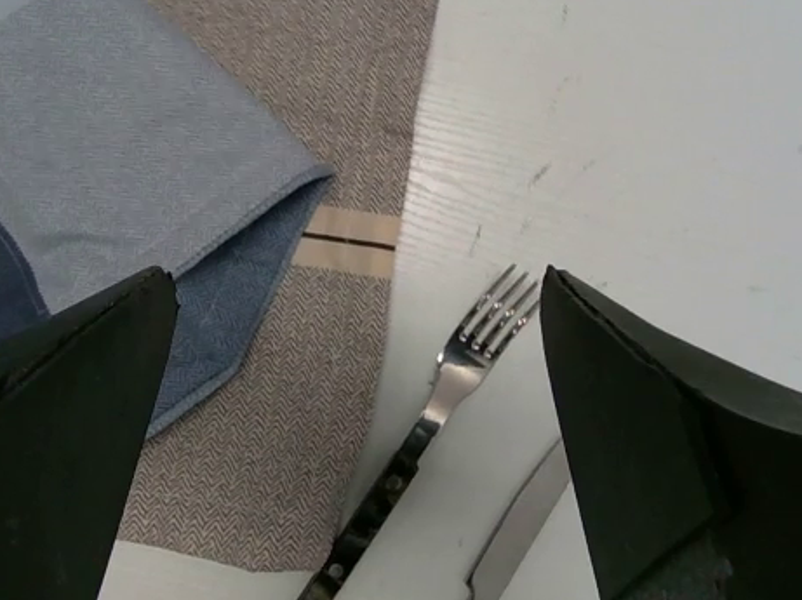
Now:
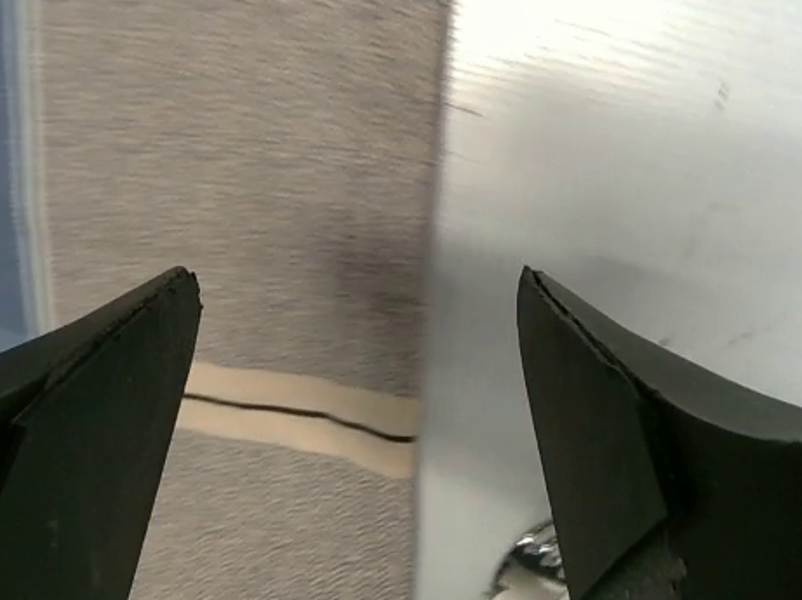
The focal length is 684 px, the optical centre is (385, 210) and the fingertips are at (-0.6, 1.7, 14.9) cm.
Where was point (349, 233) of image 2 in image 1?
[366, 90]
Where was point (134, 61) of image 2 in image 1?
out of view
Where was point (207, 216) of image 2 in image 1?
[259, 72]
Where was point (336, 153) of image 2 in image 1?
[362, 37]
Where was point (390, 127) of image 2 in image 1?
[401, 22]
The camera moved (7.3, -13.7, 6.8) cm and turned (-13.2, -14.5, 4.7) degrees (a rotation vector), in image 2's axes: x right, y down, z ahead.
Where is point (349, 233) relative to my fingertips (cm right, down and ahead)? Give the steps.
Match in image 1: (366, 90)
Lens distortion: small
With the camera's turn undone = (366, 90) rotated by (13.2, 14.5, -4.7) degrees = (530, -94)
Shift in y = -94 - 233 = -327 px
Pixels from centre = -94 - 210 = -304 px
Depth = (focal length * move down - pixels from centre * move ahead) / shift = (684 * (-13.7) - (-304) * 6.8) / (-327) = (-9370.8 - (-2067.2)) / (-327) = -7303.6 / (-327) = 22.3 cm
Right of the camera = (x - centre x) * depth / focal length = (349 - 385) * 22.3 / 684 = -1.2 cm
Down from the camera = (y - centre y) * depth / focal length = (233 - 210) * 22.3 / 684 = 0.7 cm
From the fingertips = (right, down, depth) - fingertips = (-1.2, 0.7, 22.3) - (-0.6, 1.7, 14.9) = (-0.6, -1.0, 7.4) cm
Would closing now pinch that exact spot? no
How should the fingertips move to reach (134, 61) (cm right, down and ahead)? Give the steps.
Match in image 1: out of view, so can't triangulate
Depth ≈ 22.9 cm
Right of the camera = (x - centre x) * depth / focal length = (134 - 385) * 22.9 / 684 = -8.4 cm
Down from the camera = (y - centre y) * depth / focal length = (61 - 210) * 22.9 / 684 = -5.0 cm
From the fingertips = (right, down, depth) - fingertips = (-8.4, -5.0, 22.9) - (-0.6, 1.7, 14.9) = (-7.8, -6.7, 8.0) cm
Would closing now pinch that exact spot? no
